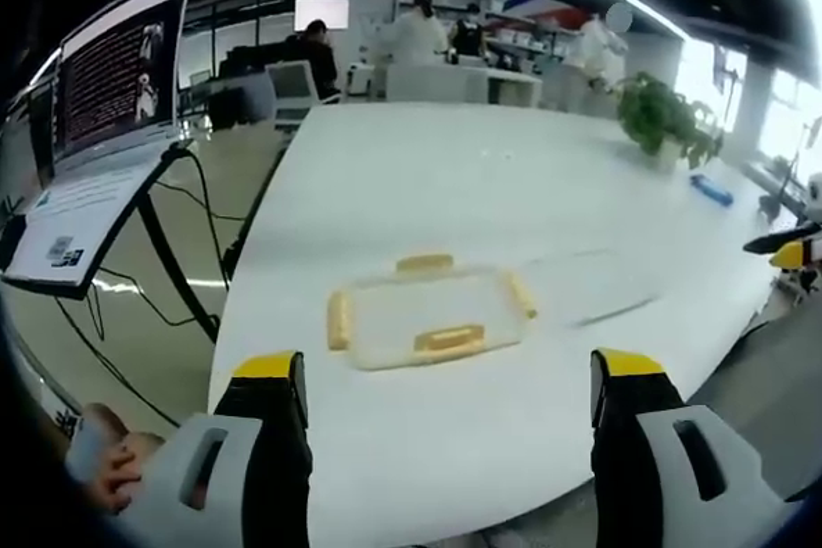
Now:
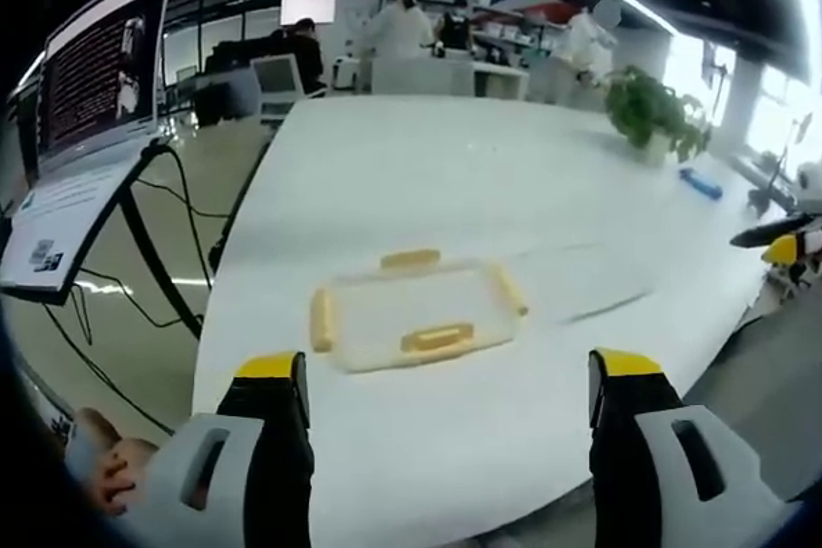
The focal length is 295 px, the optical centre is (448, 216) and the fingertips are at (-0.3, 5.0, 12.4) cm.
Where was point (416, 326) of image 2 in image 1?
[429, 327]
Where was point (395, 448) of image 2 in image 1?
[404, 444]
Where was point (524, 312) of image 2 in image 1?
[533, 315]
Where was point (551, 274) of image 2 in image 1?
[560, 279]
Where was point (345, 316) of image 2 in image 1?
[360, 317]
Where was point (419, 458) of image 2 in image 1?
[427, 454]
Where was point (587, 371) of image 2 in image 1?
[589, 371]
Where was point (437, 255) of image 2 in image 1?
[450, 260]
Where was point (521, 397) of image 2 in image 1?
[528, 397]
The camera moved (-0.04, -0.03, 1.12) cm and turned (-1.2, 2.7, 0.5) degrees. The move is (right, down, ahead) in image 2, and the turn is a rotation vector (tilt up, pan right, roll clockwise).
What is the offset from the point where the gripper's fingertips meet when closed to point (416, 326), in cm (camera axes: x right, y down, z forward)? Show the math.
Match in image 1: (429, 327)
Lens distortion: small
Corrected for the turn = (429, 327) rotated by (1.2, -2.7, -0.5) degrees = (416, 321)
Disparity in y = 321 - 326 = -5 px, too small to triangulate
Estimated depth ~ 25.8 cm
Right of the camera ~ -3.0 cm
Down from the camera ~ 10.2 cm
Offset = (right, down, depth) - fingertips = (-3.0, 10.2, 25.8) - (-0.3, 5.0, 12.4) = (-2.7, 5.2, 13.4) cm
Would the fingertips close on that exact spot? no
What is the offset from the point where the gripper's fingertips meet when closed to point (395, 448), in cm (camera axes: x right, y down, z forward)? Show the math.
Match in image 1: (404, 444)
Lens distortion: too large to triangulate
Estimated depth ~ 16.1 cm
Right of the camera ~ -3.8 cm
Down from the camera ~ 16.7 cm
Offset = (right, down, depth) - fingertips = (-3.8, 16.7, 16.1) - (-0.3, 5.0, 12.4) = (-3.5, 11.7, 3.7) cm
Would the fingertips close on that exact spot? no
